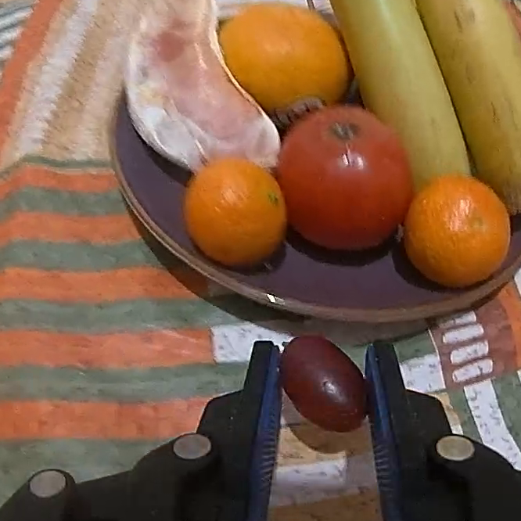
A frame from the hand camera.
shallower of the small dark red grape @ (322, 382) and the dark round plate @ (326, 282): small dark red grape
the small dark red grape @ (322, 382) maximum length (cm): 2.9
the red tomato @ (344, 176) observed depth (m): 0.149
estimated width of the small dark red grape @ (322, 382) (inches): 0.8
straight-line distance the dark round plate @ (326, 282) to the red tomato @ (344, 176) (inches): 1.4
